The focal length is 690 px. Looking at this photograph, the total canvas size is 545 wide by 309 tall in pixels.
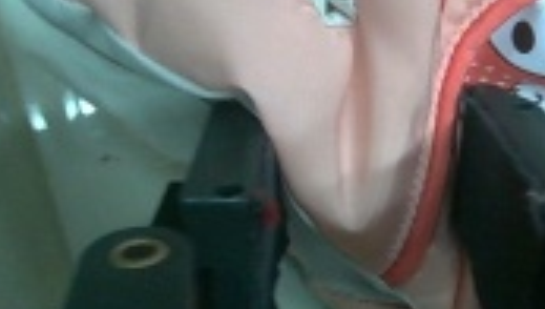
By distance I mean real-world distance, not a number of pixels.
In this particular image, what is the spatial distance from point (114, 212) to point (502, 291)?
11.4 cm

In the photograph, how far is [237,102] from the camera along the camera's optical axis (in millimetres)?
90

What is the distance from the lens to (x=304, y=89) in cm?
8.6

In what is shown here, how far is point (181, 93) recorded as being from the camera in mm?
94

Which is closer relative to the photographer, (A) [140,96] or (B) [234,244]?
(B) [234,244]

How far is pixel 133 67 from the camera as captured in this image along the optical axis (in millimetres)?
93

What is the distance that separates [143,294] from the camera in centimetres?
6.1

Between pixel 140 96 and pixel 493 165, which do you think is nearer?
pixel 493 165

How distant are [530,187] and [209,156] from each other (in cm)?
3.5

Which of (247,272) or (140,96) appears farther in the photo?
(140,96)

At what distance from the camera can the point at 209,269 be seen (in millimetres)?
72

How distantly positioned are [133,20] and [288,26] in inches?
0.77

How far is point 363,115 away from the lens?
0.089 metres

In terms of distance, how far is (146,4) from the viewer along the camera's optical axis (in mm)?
86

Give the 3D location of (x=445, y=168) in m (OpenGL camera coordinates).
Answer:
(0.023, -0.002, -0.089)

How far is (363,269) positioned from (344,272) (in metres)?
0.019

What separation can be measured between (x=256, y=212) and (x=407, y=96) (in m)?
0.029

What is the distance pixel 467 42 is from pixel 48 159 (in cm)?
11.3

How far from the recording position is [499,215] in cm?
7.6

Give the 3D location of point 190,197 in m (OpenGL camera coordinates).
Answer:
(-0.008, -0.004, -0.071)

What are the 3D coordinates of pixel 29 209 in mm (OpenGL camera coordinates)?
(-54, -12, -156)
